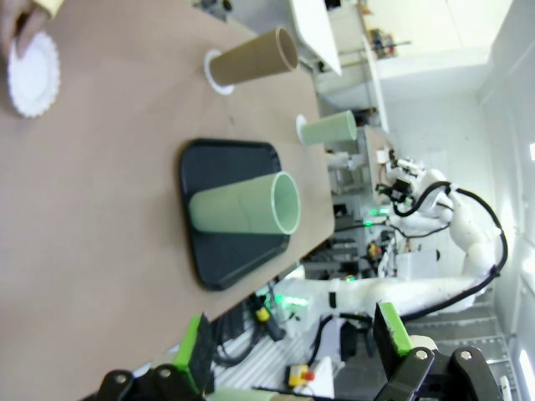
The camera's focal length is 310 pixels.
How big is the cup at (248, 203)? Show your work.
Actual size ≈ 17.2 cm
Endpoints: (189, 203), (299, 203)
Size in pixels = 299 - 189 = 110 px
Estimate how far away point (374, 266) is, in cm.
233.3
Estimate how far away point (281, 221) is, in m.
0.45
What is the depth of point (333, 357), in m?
2.28
